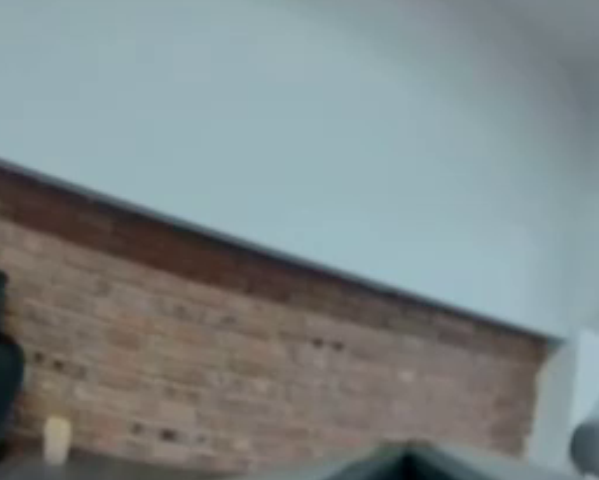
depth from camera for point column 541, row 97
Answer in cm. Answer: 146 centimetres
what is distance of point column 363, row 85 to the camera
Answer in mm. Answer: 1134 millimetres
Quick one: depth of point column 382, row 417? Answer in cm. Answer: 104 centimetres
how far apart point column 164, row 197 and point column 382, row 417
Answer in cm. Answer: 92 centimetres
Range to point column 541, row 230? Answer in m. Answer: 1.26 metres
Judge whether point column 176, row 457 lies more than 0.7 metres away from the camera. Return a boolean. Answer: True
